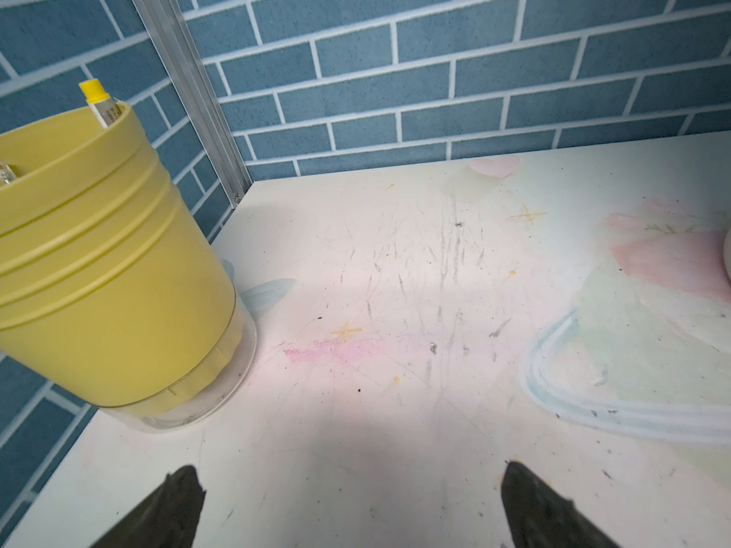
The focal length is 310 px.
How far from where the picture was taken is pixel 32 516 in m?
0.173

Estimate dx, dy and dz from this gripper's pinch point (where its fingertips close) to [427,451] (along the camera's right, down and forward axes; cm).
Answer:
(3.9, 3.8, 7.8)

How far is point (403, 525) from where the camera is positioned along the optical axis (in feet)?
0.484

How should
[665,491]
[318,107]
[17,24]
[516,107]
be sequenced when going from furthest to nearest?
[318,107]
[516,107]
[17,24]
[665,491]

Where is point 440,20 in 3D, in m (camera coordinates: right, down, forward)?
(0.077, -0.248, 0.344)

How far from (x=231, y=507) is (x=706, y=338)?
296mm

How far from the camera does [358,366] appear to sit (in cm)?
21.4

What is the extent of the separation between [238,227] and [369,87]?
22.8 cm

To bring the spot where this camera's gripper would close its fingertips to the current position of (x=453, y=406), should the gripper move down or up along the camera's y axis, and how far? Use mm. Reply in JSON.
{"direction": "down", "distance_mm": 20}

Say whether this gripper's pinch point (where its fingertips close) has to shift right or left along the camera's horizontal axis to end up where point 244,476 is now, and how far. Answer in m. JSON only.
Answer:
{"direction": "left", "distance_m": 0.067}

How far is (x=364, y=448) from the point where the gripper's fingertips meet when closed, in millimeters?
93

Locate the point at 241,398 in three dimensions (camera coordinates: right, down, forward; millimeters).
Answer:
(-88, 83, 209)

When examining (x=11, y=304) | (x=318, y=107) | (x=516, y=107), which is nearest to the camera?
(x=11, y=304)

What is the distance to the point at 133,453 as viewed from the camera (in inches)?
7.54

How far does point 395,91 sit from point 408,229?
0.184 m

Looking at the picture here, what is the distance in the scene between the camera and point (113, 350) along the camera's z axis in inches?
5.59

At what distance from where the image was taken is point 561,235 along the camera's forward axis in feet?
0.903

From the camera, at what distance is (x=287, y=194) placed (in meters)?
0.407

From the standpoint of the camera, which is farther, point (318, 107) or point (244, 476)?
point (318, 107)

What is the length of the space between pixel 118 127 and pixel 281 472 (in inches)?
7.10

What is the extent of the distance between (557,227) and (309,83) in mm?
326

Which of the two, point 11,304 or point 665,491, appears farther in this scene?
point 665,491

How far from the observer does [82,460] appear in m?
0.194

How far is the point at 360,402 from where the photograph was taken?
195 mm

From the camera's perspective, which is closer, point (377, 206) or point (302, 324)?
point (302, 324)

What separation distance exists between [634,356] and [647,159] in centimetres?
25.1

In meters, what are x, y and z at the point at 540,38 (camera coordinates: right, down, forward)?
(0.180, -0.228, 0.345)
